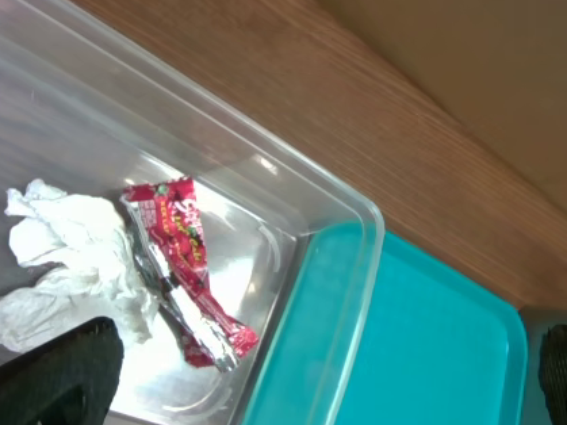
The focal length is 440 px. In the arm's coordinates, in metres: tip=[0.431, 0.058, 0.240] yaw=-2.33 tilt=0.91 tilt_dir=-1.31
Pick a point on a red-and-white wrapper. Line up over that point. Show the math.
Red-and-white wrapper: pixel (218, 340)
Where the gripper would land: (130, 320)
Offset right in the image ≈ 0.051 m
Offset up in the image ≈ -0.011 m
Image right, in the arm's axes = (cos(yaw), sin(yaw)) = (cos(-2.33), sin(-2.33)) = (-0.688, -0.725)
Image up, in the arm's axes = (-sin(yaw), cos(yaw)) = (0.725, -0.688)
Move = offset right × image right + offset up × image up = 0.051 × (-0.688, -0.725) + (-0.011) × (0.725, -0.688) = (-0.043, -0.029) m
Target = tip + move = (0.431, 0.058) + (-0.043, -0.029) = (0.388, 0.029) m
Distance to move = √((-0.043)² + (-0.029)²) = 0.052 m
Already lined up (within 0.02 m)? 0.052 ≥ 0.02, so no
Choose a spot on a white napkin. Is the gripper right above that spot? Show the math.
White napkin: pixel (68, 233)
Where the gripper would land: (130, 320)
Offset right in the image ≈ -0.042 m
Offset up in the image ≈ 0.051 m
Image right, in the arm's axes = (cos(yaw), sin(yaw)) = (cos(-2.33), sin(-2.33)) = (-0.688, -0.725)
Image up, in the arm's axes = (-sin(yaw), cos(yaw)) = (0.725, -0.688)
Move = offset right × image right + offset up × image up = -0.042 × (-0.688, -0.725) + 0.051 × (0.725, -0.688) = (0.066, -0.005) m
Target = tip + move = (0.431, 0.058) + (0.066, -0.005) = (0.497, 0.053) m
Distance to move = √(0.066² + (-0.005)²) = 0.066 m
Lined up (within 0.02 m)? 0.066 ≥ 0.02, so no
